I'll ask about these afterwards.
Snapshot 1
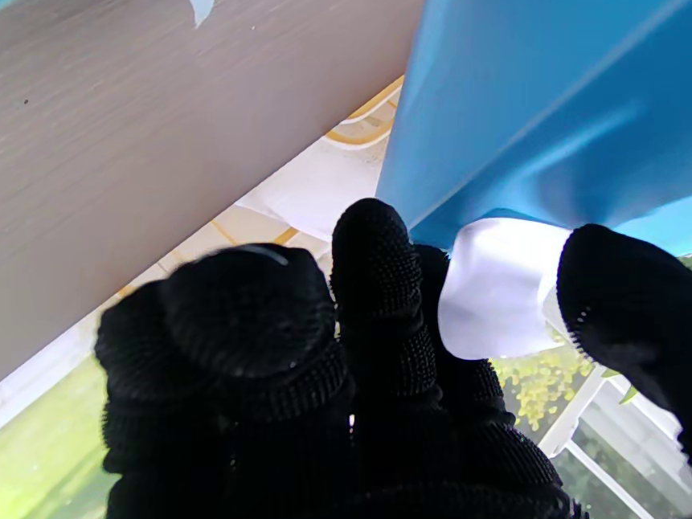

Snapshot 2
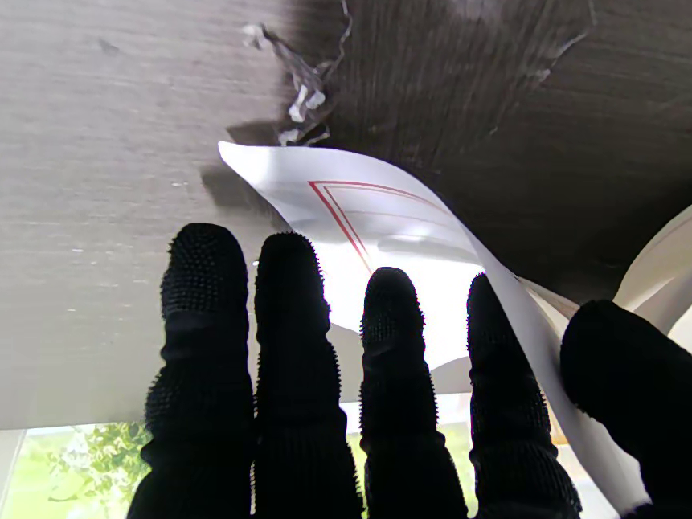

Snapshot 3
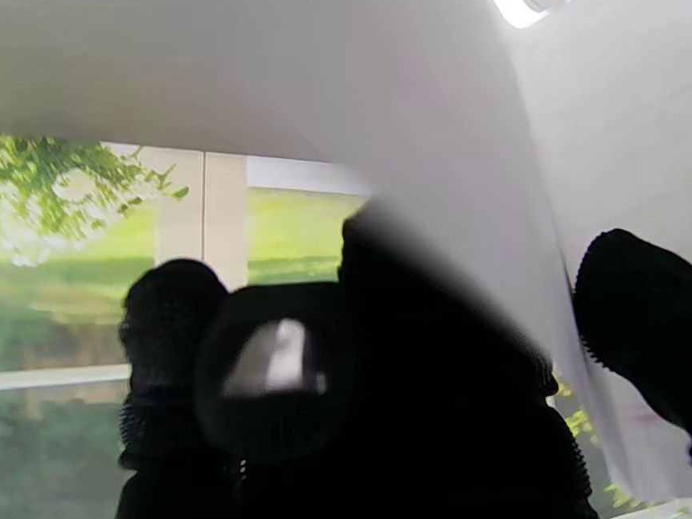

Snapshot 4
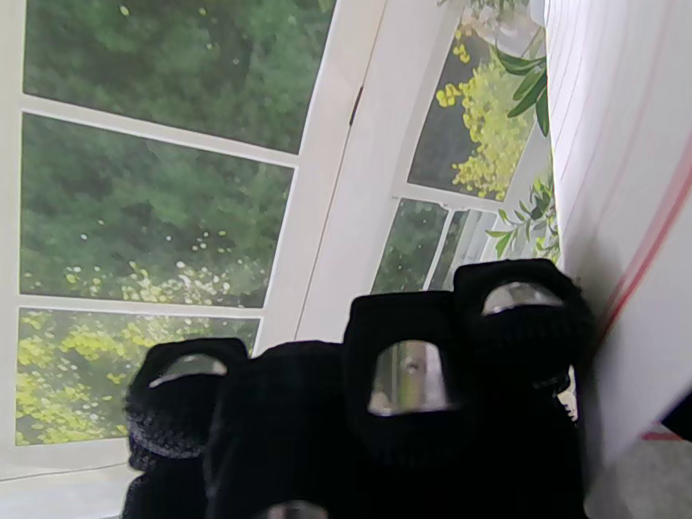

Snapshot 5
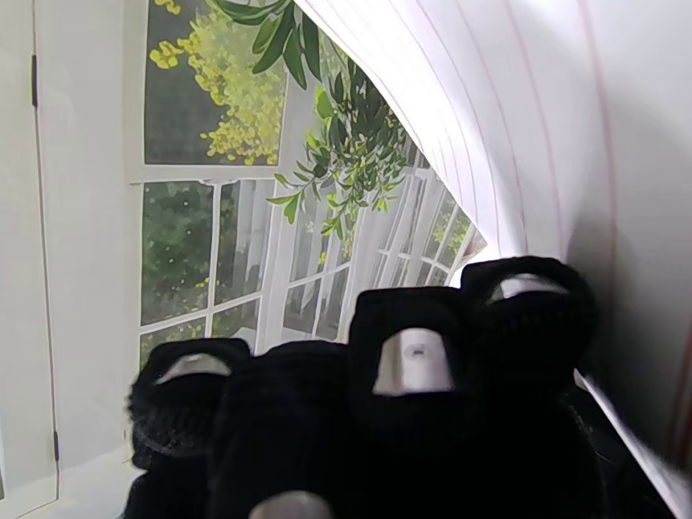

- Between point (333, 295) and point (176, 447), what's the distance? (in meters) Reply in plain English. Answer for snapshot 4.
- ~0.440 m
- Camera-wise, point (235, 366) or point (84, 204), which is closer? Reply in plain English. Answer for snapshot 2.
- point (235, 366)
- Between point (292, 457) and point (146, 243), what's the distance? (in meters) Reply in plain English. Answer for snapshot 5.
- 0.464 m
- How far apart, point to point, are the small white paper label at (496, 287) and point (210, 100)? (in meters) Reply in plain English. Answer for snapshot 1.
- Around 0.267 m, point to point.
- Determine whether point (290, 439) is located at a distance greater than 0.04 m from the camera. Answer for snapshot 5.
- Yes.
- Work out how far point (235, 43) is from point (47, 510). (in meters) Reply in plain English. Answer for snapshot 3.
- The distance is about 0.428 m.
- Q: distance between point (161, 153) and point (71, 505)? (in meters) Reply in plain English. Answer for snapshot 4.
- ~0.413 m
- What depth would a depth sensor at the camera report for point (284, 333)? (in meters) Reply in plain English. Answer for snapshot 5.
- Roughly 0.723 m.
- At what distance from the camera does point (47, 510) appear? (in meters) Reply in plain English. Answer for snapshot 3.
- Its depth is about 0.406 m.
